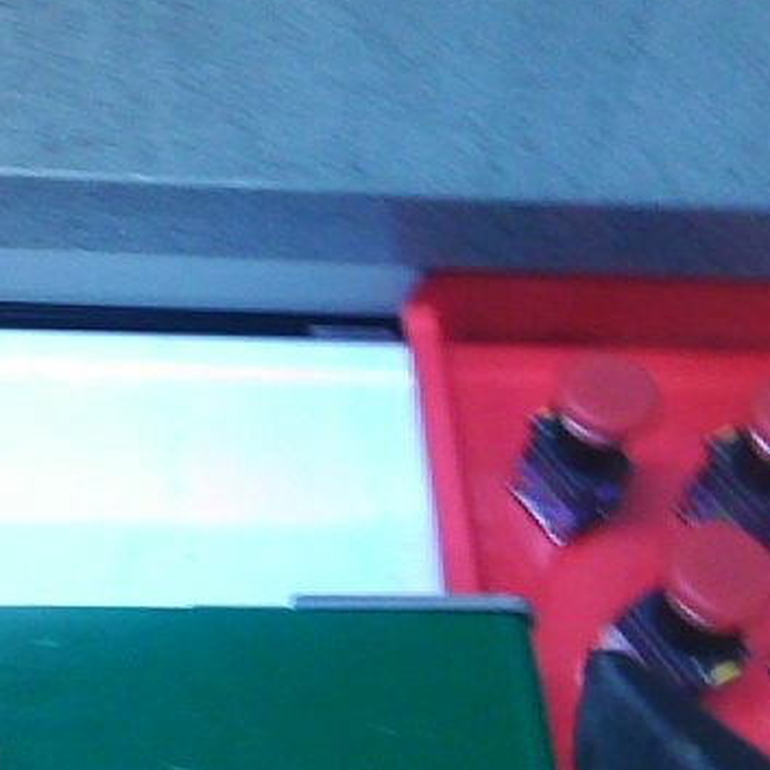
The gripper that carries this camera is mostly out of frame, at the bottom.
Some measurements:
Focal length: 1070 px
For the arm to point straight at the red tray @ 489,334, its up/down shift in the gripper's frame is 2.1 inches down.
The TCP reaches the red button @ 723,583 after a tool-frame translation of 5.5 inches to the right, 3.6 inches down and 8.4 inches forward.
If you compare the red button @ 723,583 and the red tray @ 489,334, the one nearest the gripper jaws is the red button.
